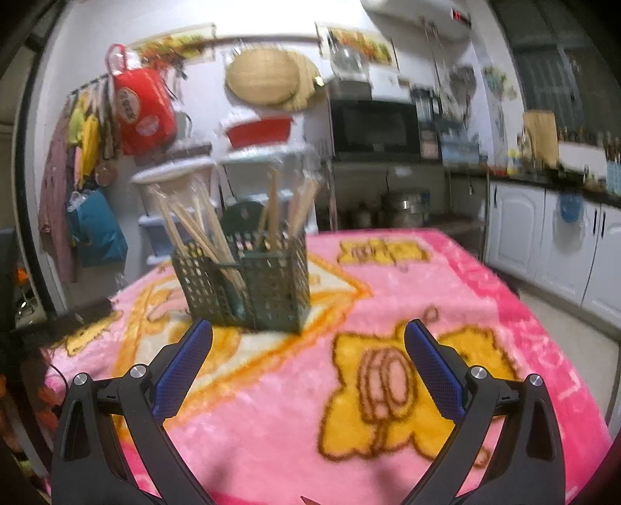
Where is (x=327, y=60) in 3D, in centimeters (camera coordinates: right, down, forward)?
(11.6, -114.8, 104.8)

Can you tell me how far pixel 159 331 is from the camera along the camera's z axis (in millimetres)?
302

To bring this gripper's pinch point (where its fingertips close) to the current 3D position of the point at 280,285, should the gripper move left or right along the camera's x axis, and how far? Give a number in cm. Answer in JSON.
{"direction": "left", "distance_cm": 3.2}

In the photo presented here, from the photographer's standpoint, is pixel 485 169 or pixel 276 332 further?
pixel 485 169

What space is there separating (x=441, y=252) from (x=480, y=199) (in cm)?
127.9

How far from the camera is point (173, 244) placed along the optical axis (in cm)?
29.6

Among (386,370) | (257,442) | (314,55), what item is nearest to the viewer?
(257,442)

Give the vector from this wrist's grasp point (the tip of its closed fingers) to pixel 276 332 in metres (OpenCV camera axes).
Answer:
(-0.042, 0.061, 0.161)

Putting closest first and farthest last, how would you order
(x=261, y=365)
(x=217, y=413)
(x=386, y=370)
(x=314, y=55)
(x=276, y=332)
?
(x=217, y=413) < (x=386, y=370) < (x=261, y=365) < (x=276, y=332) < (x=314, y=55)

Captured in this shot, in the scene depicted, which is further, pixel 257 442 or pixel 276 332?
pixel 276 332

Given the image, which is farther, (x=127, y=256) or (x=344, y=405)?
(x=127, y=256)

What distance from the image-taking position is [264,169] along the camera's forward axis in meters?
0.81

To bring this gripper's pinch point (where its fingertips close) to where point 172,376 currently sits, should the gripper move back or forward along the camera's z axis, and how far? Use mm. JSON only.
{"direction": "back", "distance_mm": 61}

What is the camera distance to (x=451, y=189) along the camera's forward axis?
1.54m

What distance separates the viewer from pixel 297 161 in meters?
0.85

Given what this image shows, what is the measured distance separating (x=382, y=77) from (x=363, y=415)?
1.70m

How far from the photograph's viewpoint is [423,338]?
0.09 metres

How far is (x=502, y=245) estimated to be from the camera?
3.941 ft

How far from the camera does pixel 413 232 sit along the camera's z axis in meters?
0.65

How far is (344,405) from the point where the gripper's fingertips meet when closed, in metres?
0.11

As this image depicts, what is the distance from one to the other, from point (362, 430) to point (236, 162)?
83.6 centimetres

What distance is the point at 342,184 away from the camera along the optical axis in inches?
51.58

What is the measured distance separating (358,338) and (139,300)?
43.2cm

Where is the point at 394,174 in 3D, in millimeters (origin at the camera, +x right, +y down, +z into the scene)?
(552, -516, 1383)

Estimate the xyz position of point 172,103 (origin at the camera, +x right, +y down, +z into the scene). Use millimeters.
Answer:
(-644, -724, 824)

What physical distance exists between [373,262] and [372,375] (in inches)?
11.63

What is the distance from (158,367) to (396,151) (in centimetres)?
102.6
